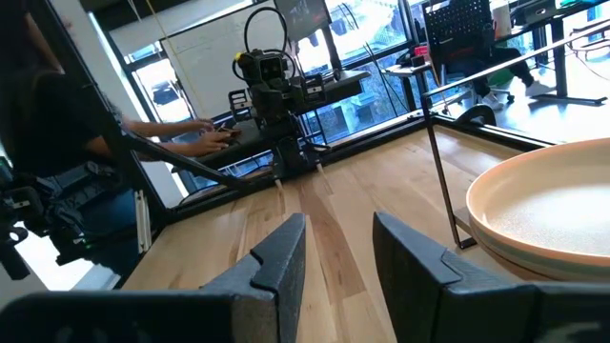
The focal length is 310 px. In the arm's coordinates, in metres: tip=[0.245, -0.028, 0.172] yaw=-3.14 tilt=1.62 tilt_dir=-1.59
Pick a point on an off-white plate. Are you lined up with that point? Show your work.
Off-white plate: at (538, 198)
Spot straight below the gripper: below the image
Error right in the image ≈ 0.172 m
Error up in the image ≈ 0.167 m
Image right, in the arm's axes = (cos(yaw), sin(yaw)) = (cos(-3.14), sin(-3.14)) = (-1.000, -0.002)
Image up, in the arm's axes = (-sin(yaw), cos(yaw)) = (0.002, -1.000)
Move = error right × image right + error up × image up = 0.172 × (-1.000, -0.002) + 0.167 × (0.002, -1.000) = (-0.172, -0.167) m
New position = tip + move = (0.245, -0.028) + (-0.172, -0.167) = (0.073, -0.195) m
Length of the move = √((-0.172)² + (-0.167)²) = 0.240 m
Lined up (within 0.02 m)? 0.240 ≥ 0.02, so no
